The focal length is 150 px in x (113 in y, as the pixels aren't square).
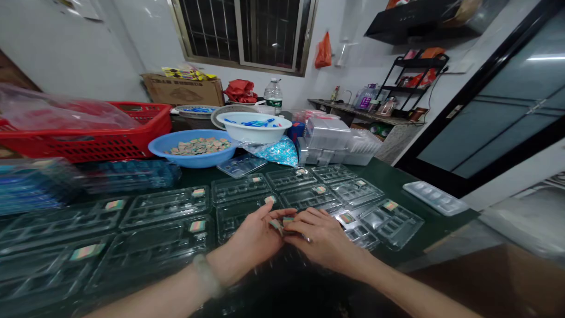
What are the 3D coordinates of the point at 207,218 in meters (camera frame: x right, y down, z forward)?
(-0.167, 0.179, 0.353)

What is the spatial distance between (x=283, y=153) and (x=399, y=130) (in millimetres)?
1384

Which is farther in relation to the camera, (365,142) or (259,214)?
(365,142)

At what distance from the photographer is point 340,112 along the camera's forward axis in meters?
1.722

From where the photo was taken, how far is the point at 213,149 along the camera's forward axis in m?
0.588

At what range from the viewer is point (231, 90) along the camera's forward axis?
1.193 metres

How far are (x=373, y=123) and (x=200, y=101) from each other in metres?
1.701

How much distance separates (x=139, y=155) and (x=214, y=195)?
1.223 ft

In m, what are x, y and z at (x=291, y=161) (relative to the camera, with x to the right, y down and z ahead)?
(0.039, 0.013, 0.574)

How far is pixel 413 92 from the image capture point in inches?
50.85

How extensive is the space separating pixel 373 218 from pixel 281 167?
355mm

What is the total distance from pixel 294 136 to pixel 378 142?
0.364 m

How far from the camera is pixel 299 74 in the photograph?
78.35 inches

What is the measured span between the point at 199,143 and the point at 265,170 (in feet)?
1.067

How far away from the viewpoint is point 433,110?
125.2cm

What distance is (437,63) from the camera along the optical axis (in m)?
1.078

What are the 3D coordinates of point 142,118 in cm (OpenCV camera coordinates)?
(-53.2, -20.7, 61.8)

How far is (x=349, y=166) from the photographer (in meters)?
0.612

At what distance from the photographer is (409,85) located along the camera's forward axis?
1.294 m
